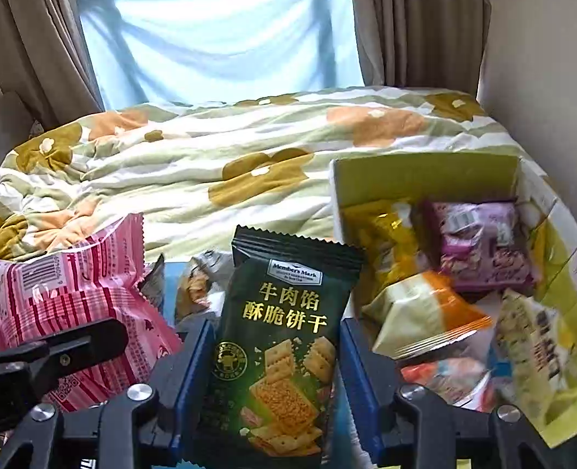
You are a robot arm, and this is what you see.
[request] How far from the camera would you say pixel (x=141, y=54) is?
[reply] 127.2 centimetres
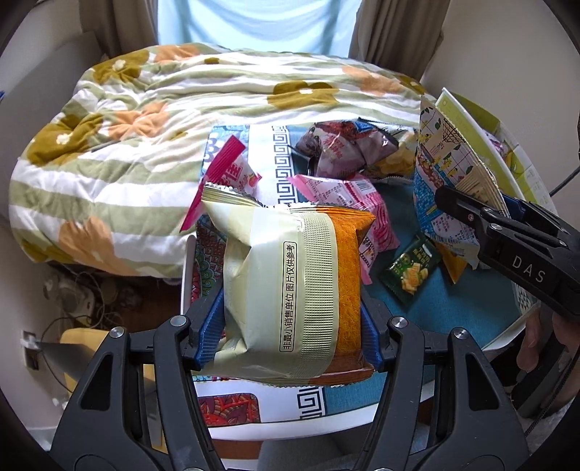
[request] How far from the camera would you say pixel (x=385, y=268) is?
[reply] 24.5 centimetres
